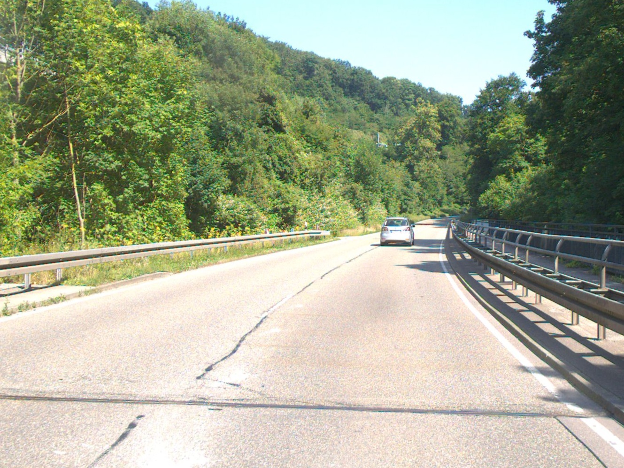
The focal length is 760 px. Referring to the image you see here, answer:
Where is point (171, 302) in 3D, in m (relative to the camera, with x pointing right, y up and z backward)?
(-2.43, -1.14, -13.40)

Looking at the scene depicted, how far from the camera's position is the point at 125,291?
1520 cm

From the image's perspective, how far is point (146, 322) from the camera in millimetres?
10836

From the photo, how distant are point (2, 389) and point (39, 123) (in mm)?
16677

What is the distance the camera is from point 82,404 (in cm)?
623

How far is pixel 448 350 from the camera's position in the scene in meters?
8.94

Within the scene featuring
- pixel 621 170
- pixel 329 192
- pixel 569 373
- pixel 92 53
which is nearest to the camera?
pixel 569 373

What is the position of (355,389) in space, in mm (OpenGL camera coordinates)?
(394, -1346, -6888)

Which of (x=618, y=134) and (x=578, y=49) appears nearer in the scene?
(x=618, y=134)

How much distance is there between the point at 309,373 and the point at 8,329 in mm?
4697

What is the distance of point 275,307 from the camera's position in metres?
12.8

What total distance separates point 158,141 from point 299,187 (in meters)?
36.8

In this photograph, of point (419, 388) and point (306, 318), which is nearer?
point (419, 388)

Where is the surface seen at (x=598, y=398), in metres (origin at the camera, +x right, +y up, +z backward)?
(2.50, -1.37, -6.50)

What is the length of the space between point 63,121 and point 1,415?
1996 centimetres

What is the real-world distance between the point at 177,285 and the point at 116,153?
1352 cm

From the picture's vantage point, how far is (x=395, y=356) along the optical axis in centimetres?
845

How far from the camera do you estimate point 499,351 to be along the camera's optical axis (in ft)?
29.3

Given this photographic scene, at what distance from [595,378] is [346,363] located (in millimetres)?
2541

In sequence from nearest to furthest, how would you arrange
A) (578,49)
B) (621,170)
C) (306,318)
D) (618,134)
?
1. (306,318)
2. (621,170)
3. (618,134)
4. (578,49)

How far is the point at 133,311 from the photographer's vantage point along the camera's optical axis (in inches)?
477

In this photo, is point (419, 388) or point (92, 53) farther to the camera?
point (92, 53)

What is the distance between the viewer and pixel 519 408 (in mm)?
6186
